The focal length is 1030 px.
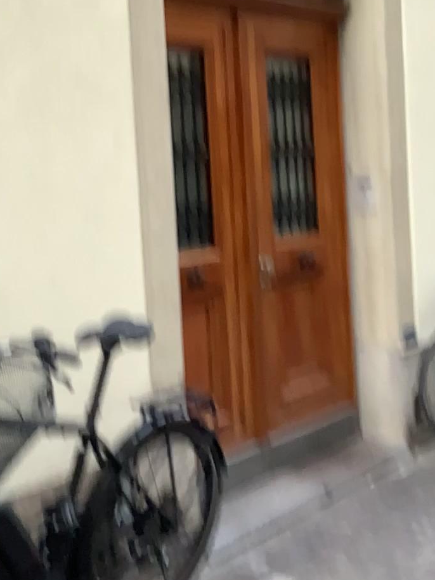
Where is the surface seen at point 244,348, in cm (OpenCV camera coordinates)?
(12, 26, 459)

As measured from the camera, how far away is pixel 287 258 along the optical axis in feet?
15.8

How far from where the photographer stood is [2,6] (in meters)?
3.10

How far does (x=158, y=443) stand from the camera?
3.69m

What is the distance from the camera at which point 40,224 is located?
10.6ft

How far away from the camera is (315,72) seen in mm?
4939

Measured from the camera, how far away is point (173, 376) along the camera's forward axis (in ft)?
12.3

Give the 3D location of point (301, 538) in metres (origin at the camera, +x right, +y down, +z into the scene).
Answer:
(0.33, 0.98, 4.10)

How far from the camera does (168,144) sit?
150 inches

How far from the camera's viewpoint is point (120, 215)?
352 centimetres

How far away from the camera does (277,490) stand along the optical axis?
462cm
